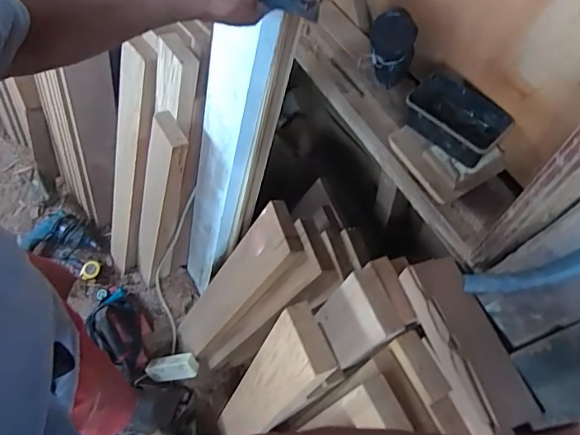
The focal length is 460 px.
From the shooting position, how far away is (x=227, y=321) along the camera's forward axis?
3.711 feet

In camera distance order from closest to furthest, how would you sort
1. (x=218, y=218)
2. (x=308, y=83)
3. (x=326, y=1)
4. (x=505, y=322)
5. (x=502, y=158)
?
(x=505, y=322) < (x=502, y=158) < (x=326, y=1) < (x=218, y=218) < (x=308, y=83)

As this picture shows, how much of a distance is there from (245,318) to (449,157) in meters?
0.61

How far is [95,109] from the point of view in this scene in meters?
1.12

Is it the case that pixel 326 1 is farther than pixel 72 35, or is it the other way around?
pixel 326 1

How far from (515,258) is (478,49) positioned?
293 millimetres

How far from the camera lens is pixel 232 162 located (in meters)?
0.91

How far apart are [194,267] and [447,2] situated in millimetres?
1007

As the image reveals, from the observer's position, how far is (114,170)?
4.048ft

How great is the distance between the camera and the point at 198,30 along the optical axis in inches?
36.25

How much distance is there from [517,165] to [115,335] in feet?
3.56

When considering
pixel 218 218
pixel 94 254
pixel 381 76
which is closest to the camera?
pixel 381 76

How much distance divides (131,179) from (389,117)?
0.73 m

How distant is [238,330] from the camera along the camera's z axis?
1.11m

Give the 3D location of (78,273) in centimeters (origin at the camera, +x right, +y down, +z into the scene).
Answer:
(-64.4, 16.9, 141.0)

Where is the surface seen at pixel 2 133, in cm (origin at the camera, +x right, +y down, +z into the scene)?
(-101.6, -29.5, 163.4)

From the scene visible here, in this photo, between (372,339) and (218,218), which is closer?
(372,339)

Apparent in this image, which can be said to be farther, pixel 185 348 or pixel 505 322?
pixel 185 348

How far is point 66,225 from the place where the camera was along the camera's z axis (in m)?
1.45

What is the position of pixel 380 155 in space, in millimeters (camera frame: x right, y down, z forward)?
(154, -106, 792)

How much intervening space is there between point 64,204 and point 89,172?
1.067 ft

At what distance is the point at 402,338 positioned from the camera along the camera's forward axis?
666mm

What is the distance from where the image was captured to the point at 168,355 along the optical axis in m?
1.27
